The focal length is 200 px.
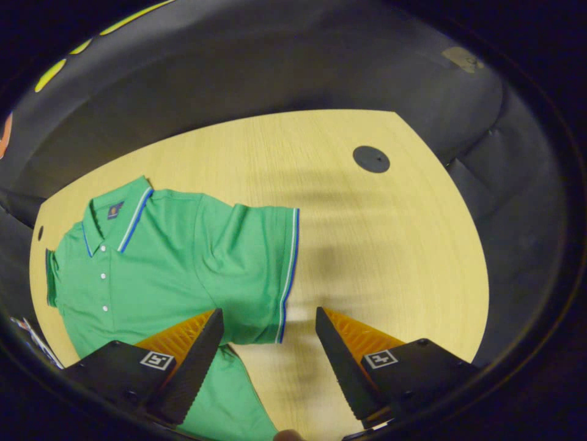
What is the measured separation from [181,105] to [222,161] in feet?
0.480

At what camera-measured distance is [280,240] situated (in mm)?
202

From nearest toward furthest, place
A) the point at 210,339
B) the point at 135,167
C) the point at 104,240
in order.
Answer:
the point at 210,339 < the point at 104,240 < the point at 135,167

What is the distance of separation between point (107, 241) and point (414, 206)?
0.423m

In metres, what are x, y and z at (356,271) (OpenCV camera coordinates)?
(0.064, 0.057, 0.185)

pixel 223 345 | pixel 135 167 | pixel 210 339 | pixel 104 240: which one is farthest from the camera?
pixel 135 167

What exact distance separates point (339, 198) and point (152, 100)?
33.1 centimetres

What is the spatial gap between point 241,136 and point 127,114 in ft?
0.720

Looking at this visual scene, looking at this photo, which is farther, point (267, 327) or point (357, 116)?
point (357, 116)

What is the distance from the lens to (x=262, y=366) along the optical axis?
140 mm

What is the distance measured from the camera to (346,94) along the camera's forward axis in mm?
279

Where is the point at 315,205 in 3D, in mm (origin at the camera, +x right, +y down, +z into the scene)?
(25, -19, 220)

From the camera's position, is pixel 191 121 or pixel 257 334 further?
pixel 191 121

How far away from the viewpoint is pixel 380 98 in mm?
284

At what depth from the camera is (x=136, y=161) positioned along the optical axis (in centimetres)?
26.9

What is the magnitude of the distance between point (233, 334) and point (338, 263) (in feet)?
0.432

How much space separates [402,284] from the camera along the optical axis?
6.95 inches

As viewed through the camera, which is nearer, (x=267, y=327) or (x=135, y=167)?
(x=267, y=327)

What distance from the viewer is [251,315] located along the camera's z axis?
0.545ft

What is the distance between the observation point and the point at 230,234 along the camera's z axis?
0.201m

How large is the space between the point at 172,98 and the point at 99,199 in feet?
0.796

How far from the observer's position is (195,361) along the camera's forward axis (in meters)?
0.066

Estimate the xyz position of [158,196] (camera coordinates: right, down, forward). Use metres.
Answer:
(-0.185, -0.039, 0.223)
